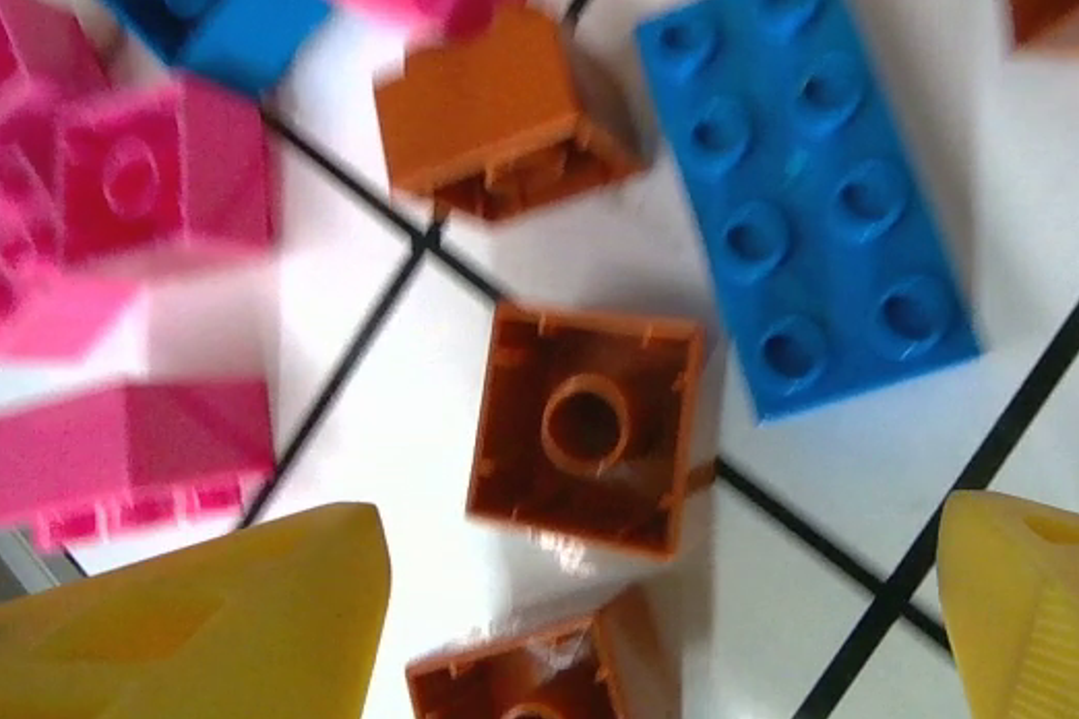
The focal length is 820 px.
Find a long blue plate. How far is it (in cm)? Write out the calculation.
Location: (807, 178)
Opposite edges: (696, 222), (904, 148)
Size in pixels = sqrt((904 - 696)^2 + (222 - 148)^2) = 221 px
Actual size: about 3.1 cm
Depth = focal length * actual size / size in pixels = 820 * 3.1 / 221 = 11.5 cm
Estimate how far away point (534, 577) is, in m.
0.137
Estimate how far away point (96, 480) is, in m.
0.130
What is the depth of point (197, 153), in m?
0.148
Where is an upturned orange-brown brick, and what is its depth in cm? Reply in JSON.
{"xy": [583, 428], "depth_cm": 12.4}
